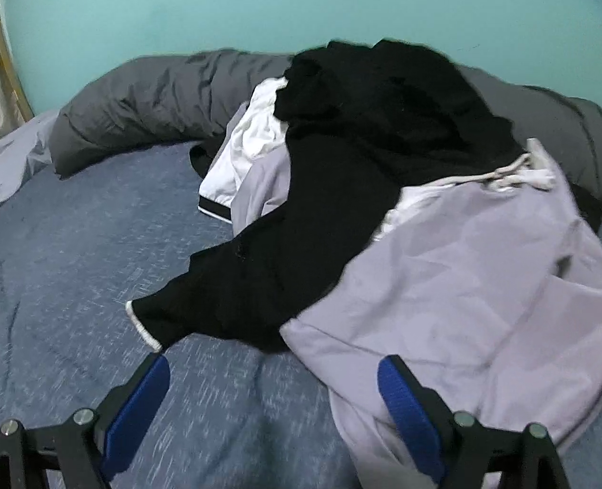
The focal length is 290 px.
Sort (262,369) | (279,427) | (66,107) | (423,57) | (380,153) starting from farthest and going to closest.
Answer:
(66,107), (423,57), (380,153), (262,369), (279,427)

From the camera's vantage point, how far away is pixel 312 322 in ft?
0.66

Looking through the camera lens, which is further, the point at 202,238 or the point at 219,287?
the point at 202,238

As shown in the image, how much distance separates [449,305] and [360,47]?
327 millimetres

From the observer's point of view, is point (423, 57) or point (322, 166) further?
point (423, 57)

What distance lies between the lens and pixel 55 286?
29.3cm

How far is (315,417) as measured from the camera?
184 millimetres

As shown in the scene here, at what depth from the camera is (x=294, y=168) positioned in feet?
0.95

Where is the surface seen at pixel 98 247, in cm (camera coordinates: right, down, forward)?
(-28.7, -0.3, 34.6)

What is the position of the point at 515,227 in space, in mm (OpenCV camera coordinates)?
(193, -21, 211)

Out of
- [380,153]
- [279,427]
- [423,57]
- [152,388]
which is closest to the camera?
[152,388]

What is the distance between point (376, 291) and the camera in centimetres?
21.2

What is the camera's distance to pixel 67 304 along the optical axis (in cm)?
26.7

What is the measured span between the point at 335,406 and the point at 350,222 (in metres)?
0.15

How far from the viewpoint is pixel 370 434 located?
14.8 centimetres

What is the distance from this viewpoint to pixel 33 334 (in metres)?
0.23

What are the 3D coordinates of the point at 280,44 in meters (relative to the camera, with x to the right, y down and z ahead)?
(-0.045, -0.596, 0.719)

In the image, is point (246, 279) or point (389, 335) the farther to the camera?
point (246, 279)

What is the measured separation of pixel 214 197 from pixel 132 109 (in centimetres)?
39.3

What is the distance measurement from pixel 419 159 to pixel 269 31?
2.386 ft

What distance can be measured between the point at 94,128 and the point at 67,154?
0.11 meters

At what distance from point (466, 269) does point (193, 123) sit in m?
0.55

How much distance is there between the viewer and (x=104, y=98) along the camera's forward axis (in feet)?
1.73
